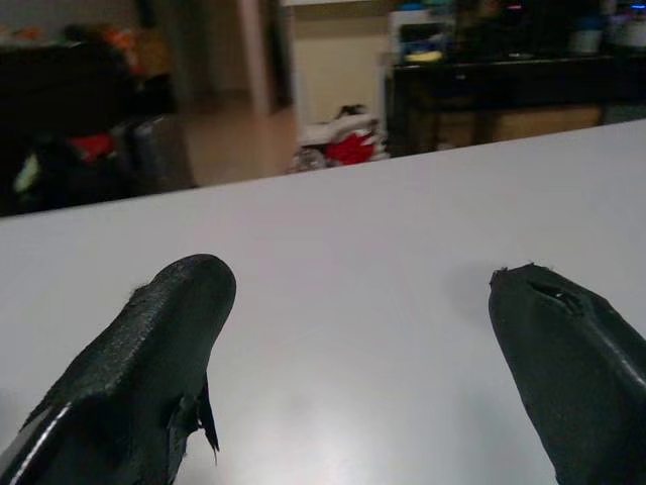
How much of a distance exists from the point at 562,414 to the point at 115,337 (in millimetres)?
78

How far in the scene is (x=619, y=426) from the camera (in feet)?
0.202

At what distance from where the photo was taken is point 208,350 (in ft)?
0.291

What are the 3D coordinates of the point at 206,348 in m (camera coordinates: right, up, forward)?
(-0.026, -0.022, 0.087)

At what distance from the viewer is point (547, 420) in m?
0.077

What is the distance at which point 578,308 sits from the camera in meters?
0.074

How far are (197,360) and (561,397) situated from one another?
68mm

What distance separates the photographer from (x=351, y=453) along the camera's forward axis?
20.8cm

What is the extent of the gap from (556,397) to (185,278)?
0.245 ft

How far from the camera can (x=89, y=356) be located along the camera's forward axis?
0.204 feet

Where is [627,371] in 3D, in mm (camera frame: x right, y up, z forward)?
(46, -20, 62)

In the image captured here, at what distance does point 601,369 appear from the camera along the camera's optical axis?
6.5 centimetres

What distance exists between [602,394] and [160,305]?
75 mm

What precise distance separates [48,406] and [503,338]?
3.49 inches

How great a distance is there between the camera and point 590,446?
67 millimetres

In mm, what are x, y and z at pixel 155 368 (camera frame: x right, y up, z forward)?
(-27, -20, 64)

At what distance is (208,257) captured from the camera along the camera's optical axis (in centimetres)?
10.0
